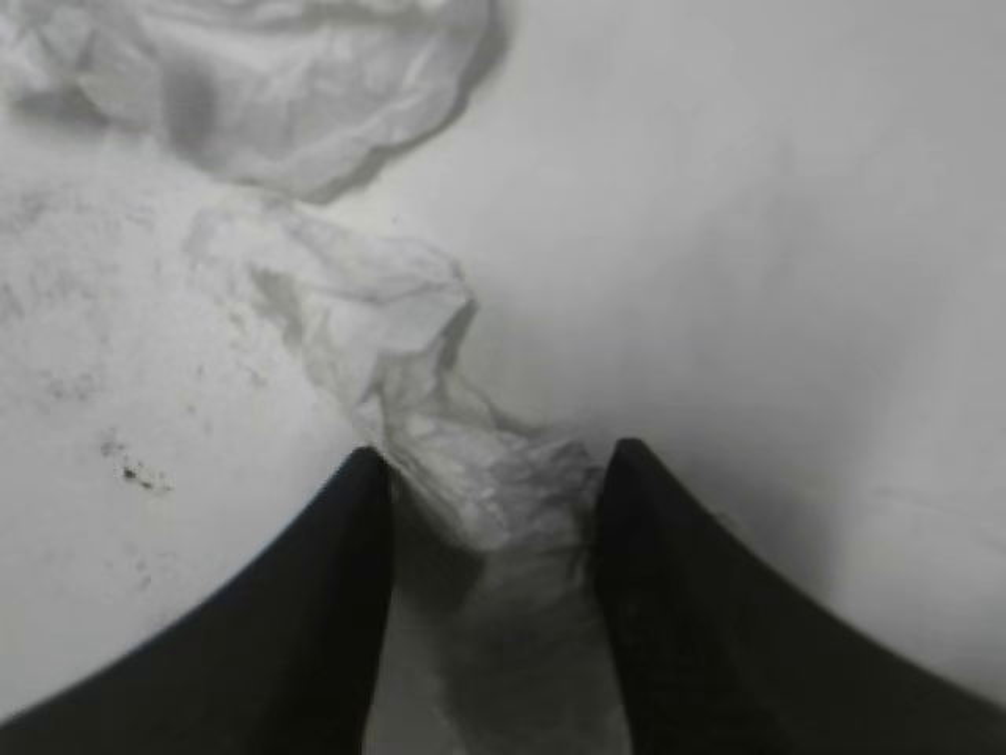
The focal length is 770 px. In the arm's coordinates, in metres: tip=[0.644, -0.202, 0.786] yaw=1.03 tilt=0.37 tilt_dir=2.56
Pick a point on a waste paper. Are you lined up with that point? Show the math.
Waste paper: at (472, 472)
Going straight down, the gripper lands at: (499, 510)
Gap right in the image: about -0.004 m
Gap up in the image: about 0.007 m
Image right, in the arm's axes = (cos(yaw), sin(yaw)) = (cos(1.03), sin(1.03)) = (0.515, 0.857)
Image up, in the arm's axes = (-sin(yaw), cos(yaw)) = (-0.857, 0.515)
Move = gap right * image right + gap up * image up = -0.004 * (0.515, 0.857) + 0.007 * (-0.857, 0.515) = (-0.008, 0.000) m
Goal = tip + move = (0.644, -0.202) + (-0.008, 0.000) = (0.636, -0.202) m
Distance to move = sqrt((-0.008)^2 + 0.000^2) = 0.008 m
Lined up (within 0.02 m)? 0.008 < 0.02, so yes
